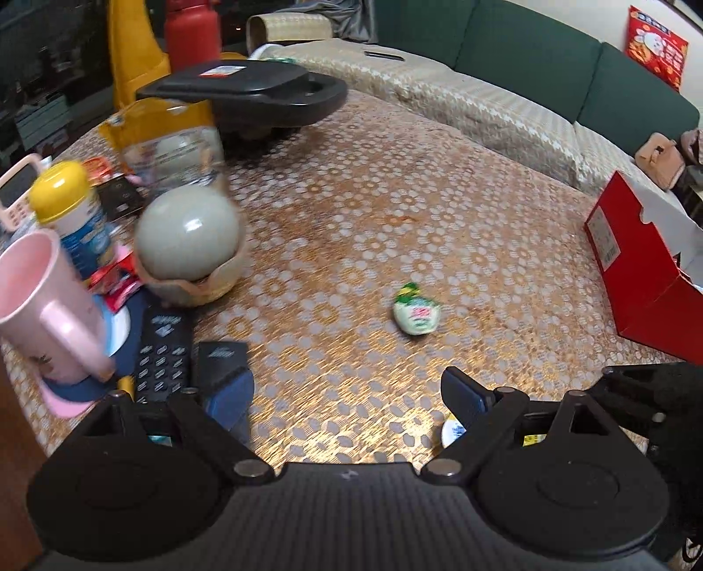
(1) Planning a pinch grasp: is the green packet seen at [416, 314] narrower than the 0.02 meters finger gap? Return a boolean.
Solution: false
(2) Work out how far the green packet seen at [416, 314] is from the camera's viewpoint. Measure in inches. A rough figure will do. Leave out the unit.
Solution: 10
